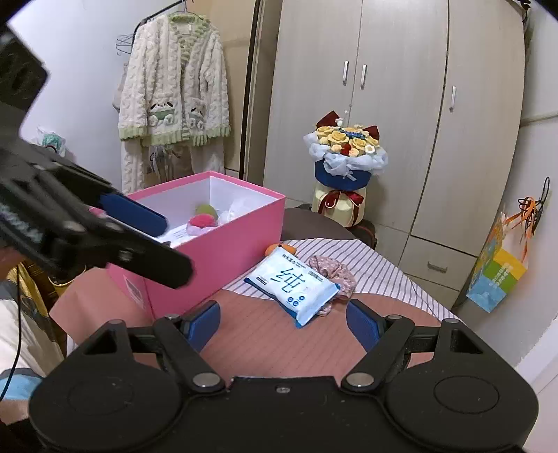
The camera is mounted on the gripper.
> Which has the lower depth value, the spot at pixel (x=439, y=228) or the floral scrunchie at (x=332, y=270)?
the floral scrunchie at (x=332, y=270)
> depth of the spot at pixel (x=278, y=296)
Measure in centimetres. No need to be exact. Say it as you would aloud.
thirty-six centimetres
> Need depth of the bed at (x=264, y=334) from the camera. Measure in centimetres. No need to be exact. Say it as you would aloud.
thirty-three centimetres
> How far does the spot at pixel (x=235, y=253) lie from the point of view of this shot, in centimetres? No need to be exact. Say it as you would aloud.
thirty-nine centimetres
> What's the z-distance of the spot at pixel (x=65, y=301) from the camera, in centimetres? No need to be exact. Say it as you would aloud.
thirty centimetres
